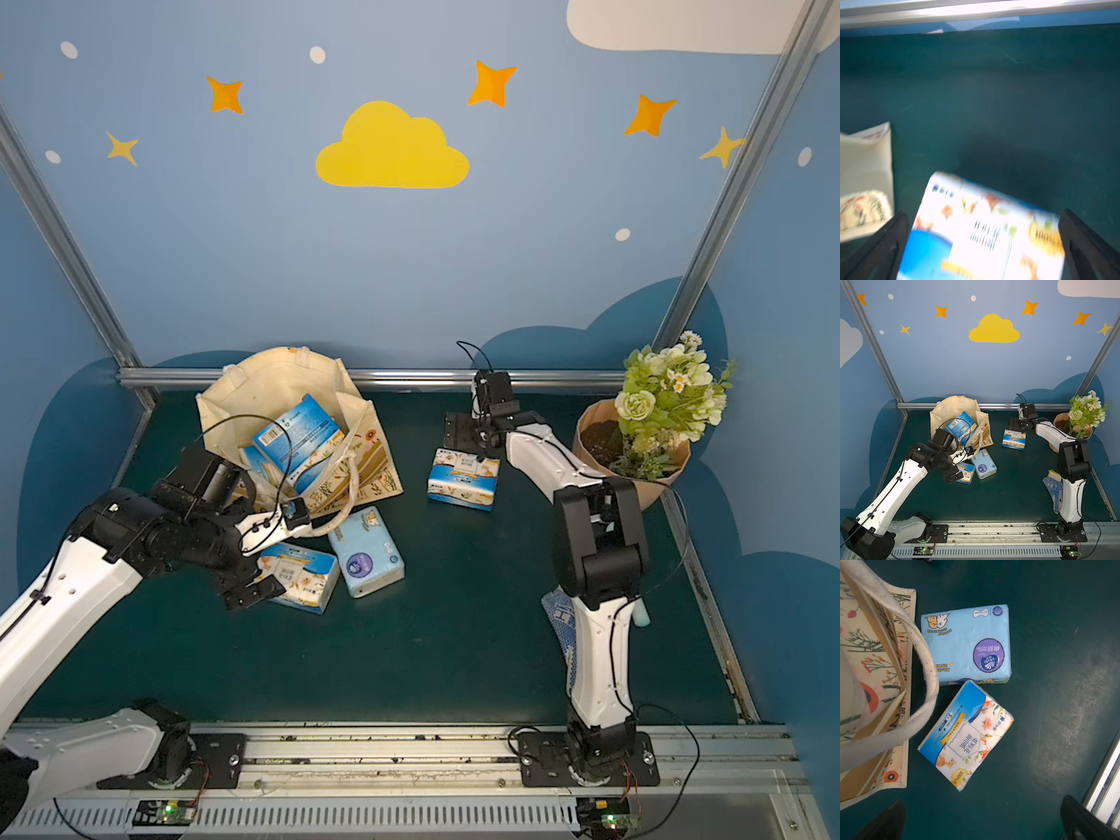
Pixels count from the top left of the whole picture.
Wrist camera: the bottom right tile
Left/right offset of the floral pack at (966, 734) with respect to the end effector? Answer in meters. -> left 0.022
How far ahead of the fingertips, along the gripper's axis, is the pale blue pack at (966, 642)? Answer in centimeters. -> 18.8
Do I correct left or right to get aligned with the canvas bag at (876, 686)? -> left
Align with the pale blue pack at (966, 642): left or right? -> left
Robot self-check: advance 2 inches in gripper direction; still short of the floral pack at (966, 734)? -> Yep
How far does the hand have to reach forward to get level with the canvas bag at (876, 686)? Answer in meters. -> 0.075
